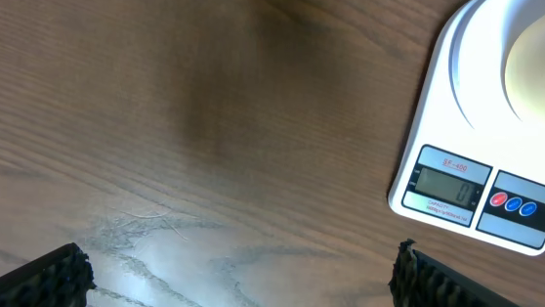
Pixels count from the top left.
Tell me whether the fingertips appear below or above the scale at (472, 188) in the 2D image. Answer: below
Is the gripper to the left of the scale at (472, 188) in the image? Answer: yes
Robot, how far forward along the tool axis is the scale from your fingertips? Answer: 15.5 centimeters
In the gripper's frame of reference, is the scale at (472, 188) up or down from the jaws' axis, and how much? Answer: down 6.8 centimeters
